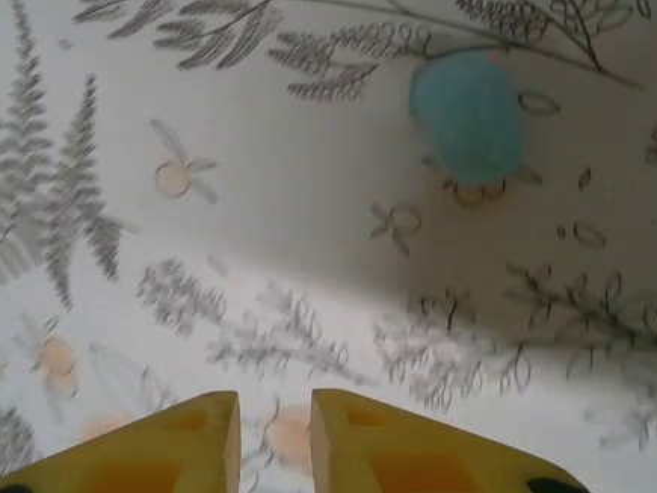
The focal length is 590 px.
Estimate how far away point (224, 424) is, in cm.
7.8
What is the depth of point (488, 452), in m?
0.069
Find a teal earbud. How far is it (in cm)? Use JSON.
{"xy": [468, 117], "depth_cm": 9.4}
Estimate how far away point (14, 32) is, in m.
0.143
